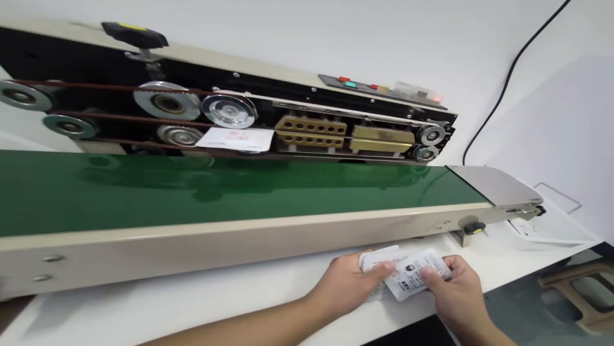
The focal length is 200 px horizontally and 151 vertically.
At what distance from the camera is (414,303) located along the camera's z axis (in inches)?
8.99

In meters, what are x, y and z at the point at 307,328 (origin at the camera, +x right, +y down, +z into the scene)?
(-0.004, 0.208, 0.202)

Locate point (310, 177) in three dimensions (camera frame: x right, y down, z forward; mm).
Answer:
(7, 10, 400)

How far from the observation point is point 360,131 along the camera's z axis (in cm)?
32.4

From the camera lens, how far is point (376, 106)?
0.36 meters

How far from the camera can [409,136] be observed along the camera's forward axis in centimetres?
32.7

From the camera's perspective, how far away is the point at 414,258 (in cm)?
23.3

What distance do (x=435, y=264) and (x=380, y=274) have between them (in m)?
0.08

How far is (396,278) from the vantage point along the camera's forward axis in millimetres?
238

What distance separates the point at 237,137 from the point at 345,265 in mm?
236

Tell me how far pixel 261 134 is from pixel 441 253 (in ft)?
1.28

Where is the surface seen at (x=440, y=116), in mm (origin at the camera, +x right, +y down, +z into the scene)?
(245, -148, 351)

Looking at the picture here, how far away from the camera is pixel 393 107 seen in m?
0.35

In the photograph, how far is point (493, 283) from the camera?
259 millimetres

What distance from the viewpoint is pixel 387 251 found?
25.4cm
